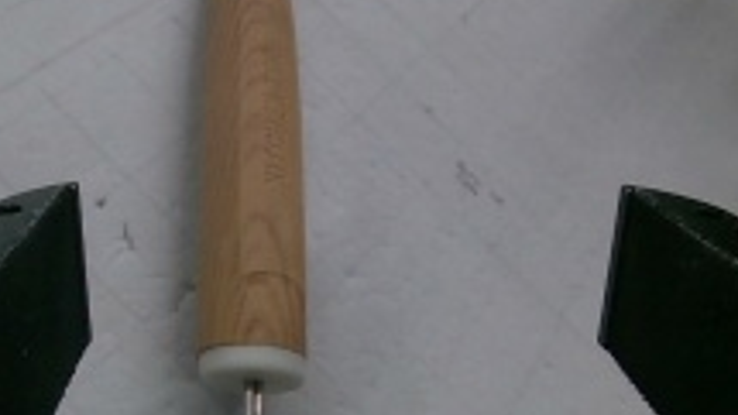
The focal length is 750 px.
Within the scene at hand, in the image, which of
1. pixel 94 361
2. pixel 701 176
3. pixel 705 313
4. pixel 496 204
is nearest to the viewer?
pixel 705 313

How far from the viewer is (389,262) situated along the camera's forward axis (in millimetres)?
176

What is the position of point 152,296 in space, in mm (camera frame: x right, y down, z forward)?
(-43, 18, 144)

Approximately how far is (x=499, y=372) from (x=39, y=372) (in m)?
0.12

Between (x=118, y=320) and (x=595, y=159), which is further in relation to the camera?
(x=595, y=159)

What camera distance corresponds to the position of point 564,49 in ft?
0.81

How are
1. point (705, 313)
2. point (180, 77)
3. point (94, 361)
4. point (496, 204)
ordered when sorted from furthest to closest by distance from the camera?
point (496, 204)
point (180, 77)
point (94, 361)
point (705, 313)

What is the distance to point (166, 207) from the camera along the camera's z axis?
15.3 centimetres

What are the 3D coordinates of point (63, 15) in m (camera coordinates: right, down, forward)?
(-0.069, -0.043, 0.160)

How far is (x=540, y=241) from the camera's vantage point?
0.20 m

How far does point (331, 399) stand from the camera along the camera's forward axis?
15.4 centimetres

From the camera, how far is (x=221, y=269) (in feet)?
0.44

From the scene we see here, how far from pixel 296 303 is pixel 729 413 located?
0.07 m

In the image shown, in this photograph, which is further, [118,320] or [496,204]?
[496,204]

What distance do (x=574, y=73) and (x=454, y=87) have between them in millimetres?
51

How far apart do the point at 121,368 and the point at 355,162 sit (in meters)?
0.08

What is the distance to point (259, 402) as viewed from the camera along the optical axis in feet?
0.43

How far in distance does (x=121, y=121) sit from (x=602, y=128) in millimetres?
149

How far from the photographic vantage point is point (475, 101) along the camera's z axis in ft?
0.71

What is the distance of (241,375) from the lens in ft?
0.43

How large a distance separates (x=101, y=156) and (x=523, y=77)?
133mm

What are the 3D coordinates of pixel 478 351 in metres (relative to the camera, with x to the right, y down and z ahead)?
(0.025, 0.033, 0.178)

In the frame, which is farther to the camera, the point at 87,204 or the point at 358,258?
the point at 358,258
